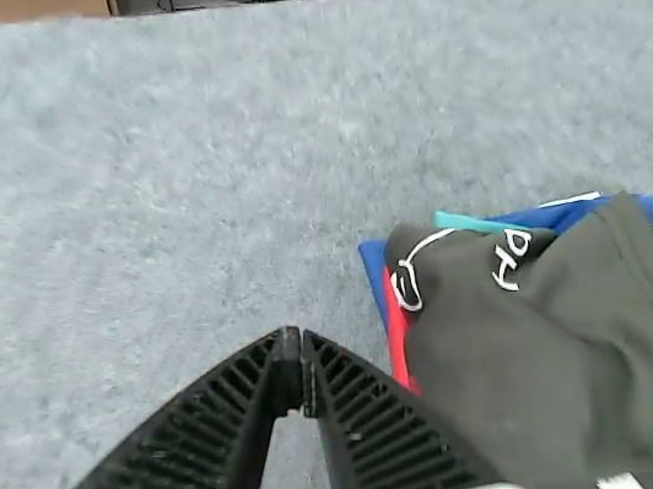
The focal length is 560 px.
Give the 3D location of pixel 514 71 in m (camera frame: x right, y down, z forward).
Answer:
(0.142, -0.131, 0.426)

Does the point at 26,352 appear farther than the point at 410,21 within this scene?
No

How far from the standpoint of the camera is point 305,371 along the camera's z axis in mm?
120

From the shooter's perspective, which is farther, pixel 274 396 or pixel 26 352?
pixel 26 352

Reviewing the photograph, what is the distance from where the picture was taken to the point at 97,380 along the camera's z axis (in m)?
0.319

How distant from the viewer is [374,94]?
1.340 ft

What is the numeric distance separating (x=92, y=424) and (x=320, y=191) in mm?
197

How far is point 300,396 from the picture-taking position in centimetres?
12.3

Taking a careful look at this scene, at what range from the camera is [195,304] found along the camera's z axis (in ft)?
1.118

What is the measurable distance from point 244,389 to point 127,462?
0.093 feet

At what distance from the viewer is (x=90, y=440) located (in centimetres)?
30.7

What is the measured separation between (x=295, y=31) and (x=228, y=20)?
0.050 m

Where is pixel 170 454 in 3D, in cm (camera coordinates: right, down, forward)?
(-2.5, 3.3, 8.8)

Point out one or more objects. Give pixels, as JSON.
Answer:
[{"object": "dark olive shirt", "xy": [572, 357]}]

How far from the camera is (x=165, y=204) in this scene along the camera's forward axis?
1.189 ft

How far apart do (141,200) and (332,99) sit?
0.151 meters

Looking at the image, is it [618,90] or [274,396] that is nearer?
[274,396]

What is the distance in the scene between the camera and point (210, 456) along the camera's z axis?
0.089 metres
